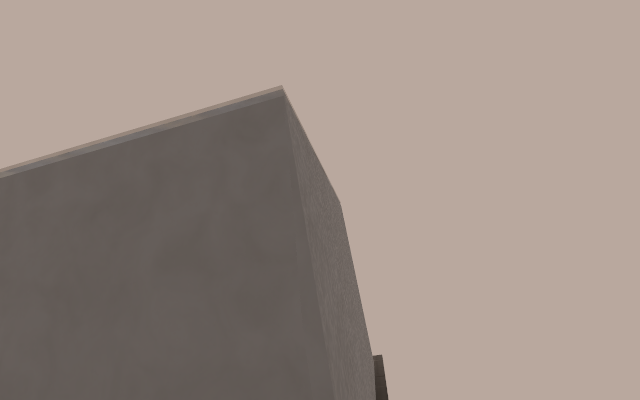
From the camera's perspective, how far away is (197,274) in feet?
4.561

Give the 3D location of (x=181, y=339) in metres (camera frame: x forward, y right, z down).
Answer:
(1.324, -0.736, 0.741)

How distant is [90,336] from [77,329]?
4.18 inches

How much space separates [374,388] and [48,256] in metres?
3.546

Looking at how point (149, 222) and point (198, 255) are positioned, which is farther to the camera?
point (149, 222)

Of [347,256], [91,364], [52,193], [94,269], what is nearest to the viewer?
[91,364]

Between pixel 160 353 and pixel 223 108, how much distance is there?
1.470 meters

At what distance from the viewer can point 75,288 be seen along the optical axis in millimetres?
1519

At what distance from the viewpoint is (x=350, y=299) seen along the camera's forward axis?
8.917ft

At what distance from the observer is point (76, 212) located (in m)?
1.649

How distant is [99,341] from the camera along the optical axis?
1.410m

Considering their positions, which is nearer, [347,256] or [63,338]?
[63,338]

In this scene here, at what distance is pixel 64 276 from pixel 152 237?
25.20 inches

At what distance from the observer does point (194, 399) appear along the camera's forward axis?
4.078ft

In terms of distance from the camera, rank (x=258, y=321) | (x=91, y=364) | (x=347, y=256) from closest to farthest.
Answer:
(x=258, y=321) → (x=91, y=364) → (x=347, y=256)

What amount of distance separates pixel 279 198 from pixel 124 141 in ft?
4.268

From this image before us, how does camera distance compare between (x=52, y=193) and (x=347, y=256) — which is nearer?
(x=52, y=193)

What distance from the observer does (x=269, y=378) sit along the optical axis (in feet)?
3.937

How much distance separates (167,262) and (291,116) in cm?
116.7

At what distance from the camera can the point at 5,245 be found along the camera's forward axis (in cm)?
170.0

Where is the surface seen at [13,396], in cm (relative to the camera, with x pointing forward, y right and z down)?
(143.3, -176.3, 113.0)

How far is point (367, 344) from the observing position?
3623mm

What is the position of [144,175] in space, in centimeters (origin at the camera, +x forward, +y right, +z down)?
(161.3, -113.7, -15.9)
